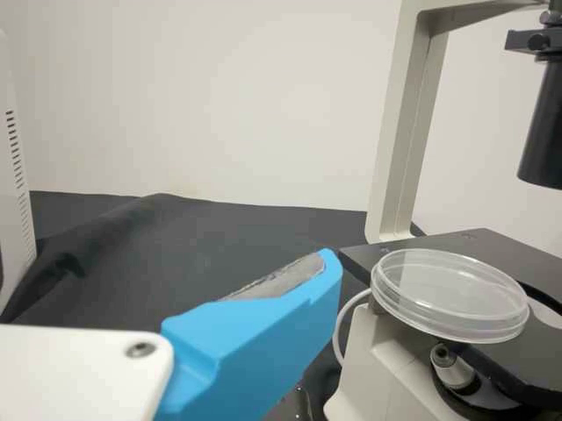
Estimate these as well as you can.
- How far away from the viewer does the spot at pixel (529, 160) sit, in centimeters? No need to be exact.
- Roughly 22 cm from the viewpoint.
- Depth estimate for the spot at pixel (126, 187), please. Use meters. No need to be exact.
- It's 1.03 m away.
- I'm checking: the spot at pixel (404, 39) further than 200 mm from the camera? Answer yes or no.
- Yes
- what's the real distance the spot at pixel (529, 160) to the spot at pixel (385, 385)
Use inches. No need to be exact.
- 8 in
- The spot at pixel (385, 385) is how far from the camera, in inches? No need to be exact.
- Maybe 12 in.
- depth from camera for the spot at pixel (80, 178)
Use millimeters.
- I'd say 1033 mm.
